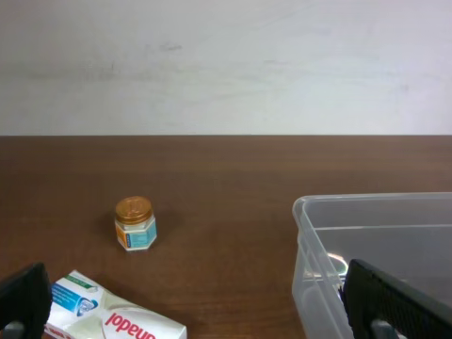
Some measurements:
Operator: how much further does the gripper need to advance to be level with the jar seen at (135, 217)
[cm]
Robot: 19.8
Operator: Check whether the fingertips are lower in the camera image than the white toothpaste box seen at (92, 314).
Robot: no
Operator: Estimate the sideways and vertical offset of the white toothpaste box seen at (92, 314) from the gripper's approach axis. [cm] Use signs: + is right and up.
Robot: (-8.3, -13.5)
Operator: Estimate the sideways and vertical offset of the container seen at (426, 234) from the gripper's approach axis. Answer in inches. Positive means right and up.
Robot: (8.5, -4.3)
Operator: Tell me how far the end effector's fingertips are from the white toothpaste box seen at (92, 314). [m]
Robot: 0.184
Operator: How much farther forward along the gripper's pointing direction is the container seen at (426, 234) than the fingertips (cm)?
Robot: 16.2
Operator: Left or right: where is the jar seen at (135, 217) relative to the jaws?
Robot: left
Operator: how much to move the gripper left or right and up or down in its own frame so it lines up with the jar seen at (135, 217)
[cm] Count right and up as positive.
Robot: (-6.8, -11.6)
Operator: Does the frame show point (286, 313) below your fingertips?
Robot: yes
